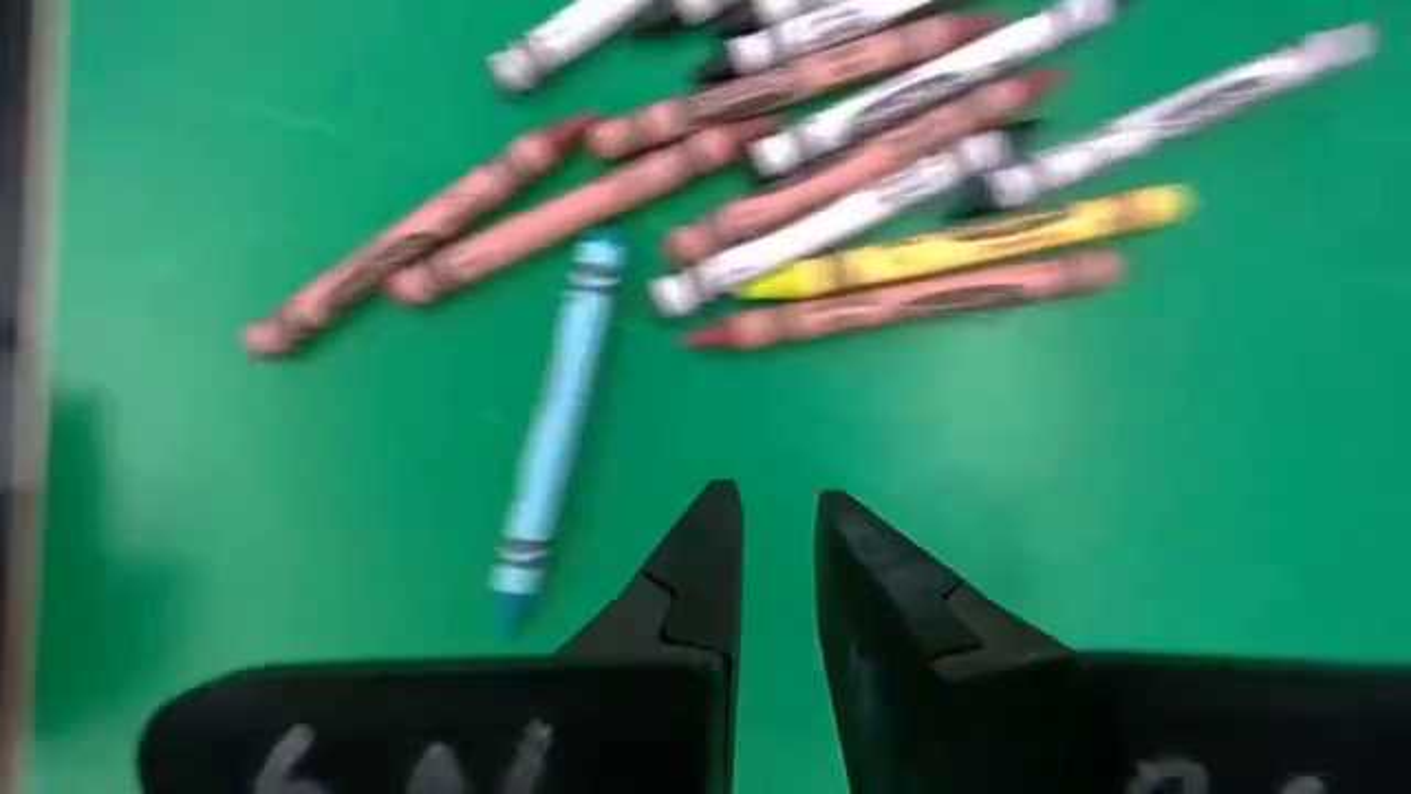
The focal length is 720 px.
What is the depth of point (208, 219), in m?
0.166
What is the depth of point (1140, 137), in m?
0.151
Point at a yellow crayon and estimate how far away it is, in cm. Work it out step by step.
Location: (960, 245)
Opposite edges: (735, 296), (1190, 200)
Apparent span = sqrt((1190 - 735)^2 + (296 - 200)^2) = 465 px
Real span: about 10.1 cm
Depth = focal length * real span / apparent span = 720 * 10.1 / 465 = 15.6 cm
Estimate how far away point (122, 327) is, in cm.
16.6
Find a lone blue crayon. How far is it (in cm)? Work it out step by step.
Location: (554, 420)
Opposite edges: (505, 624), (606, 231)
Apparent span = sqrt((606 - 505)^2 + (624 - 231)^2) = 406 px
Real span: about 8.9 cm
Depth = focal length * real span / apparent span = 720 * 8.9 / 406 = 15.8 cm
